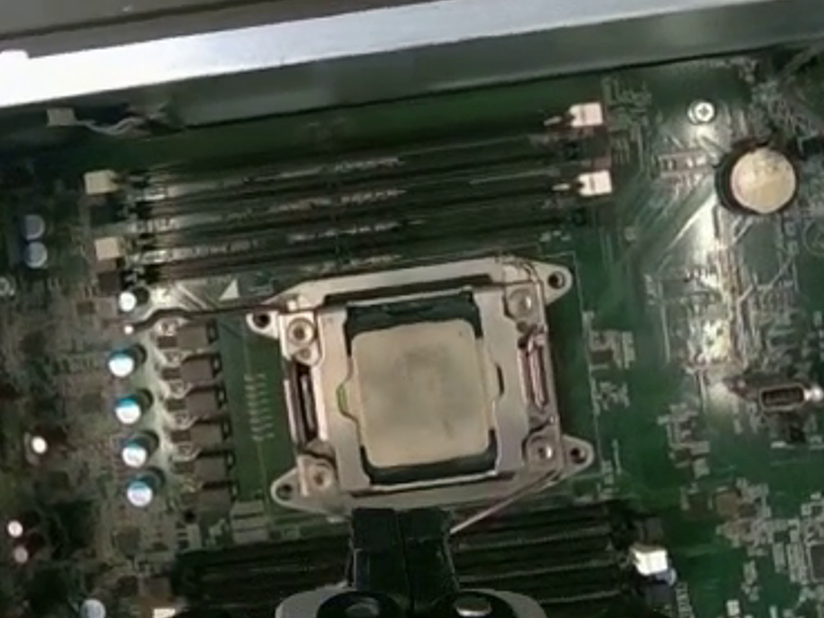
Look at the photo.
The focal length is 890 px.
width across the coin battery = 0.024 meters
d(the coin battery located at (755, 180), the silver cpu cover located at (307, 390)) = 0.153 meters
